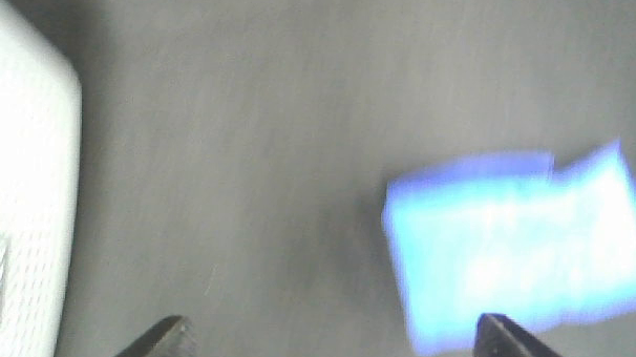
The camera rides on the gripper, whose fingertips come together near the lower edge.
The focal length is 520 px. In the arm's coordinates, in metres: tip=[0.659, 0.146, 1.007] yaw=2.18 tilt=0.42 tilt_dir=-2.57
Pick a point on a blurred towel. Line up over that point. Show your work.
Blurred towel: pixel (525, 250)
Going straight down, the gripper lands at: (320, 278)
Offset right in the image ≈ 0.152 m
Offset up in the image ≈ 0.023 m
Image right, in the arm's axes = (cos(yaw), sin(yaw)) = (cos(2.18), sin(2.18)) = (-0.572, 0.820)
Image up, in the arm's axes = (-sin(yaw), cos(yaw)) = (-0.820, -0.572)
Move = offset right × image right + offset up × image up = 0.152 × (-0.572, 0.820) + 0.023 × (-0.820, -0.572) = (-0.106, 0.111) m
Target = tip + move = (0.659, 0.146) + (-0.106, 0.111) = (0.553, 0.257) m
Distance to move = √((-0.106)² + 0.111²) = 0.153 m
Lined up already (within 0.02 m)? 0.153 ≥ 0.02, so no
